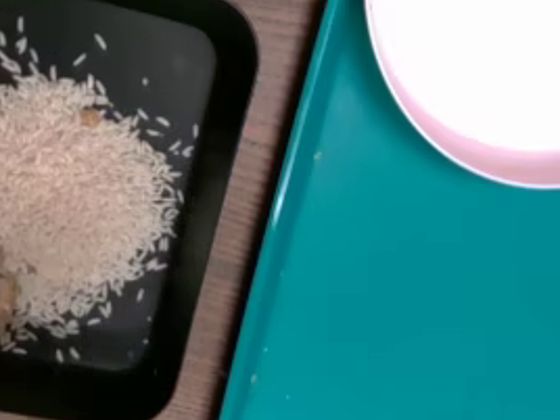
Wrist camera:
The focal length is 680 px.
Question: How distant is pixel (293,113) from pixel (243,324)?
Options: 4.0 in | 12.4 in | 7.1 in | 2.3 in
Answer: 4.0 in

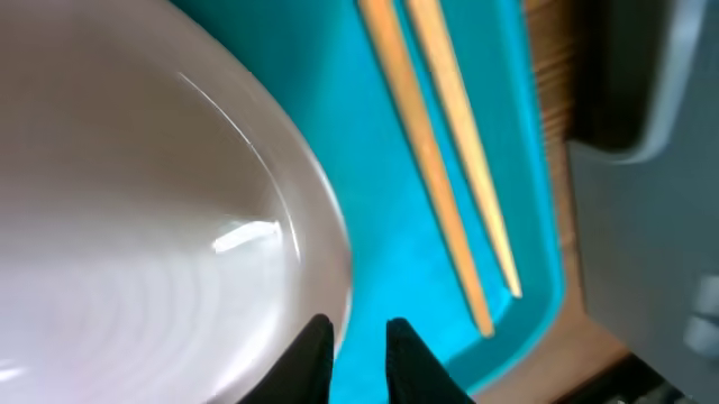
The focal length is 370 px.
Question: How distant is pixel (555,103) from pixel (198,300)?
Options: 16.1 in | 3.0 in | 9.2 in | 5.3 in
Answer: 5.3 in

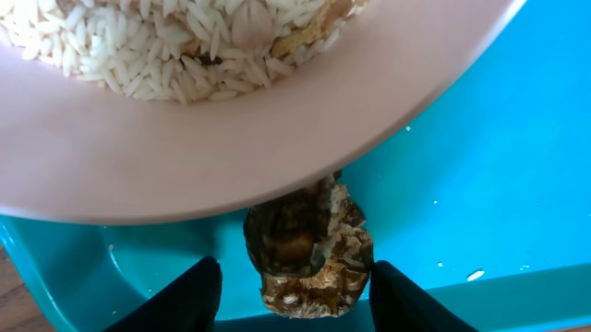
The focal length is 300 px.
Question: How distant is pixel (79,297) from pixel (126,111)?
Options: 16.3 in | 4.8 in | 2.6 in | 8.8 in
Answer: 2.6 in

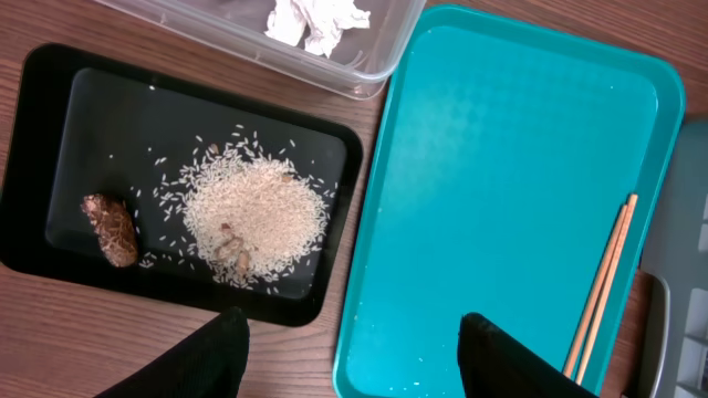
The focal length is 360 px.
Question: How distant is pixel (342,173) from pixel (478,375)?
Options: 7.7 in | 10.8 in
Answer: 10.8 in

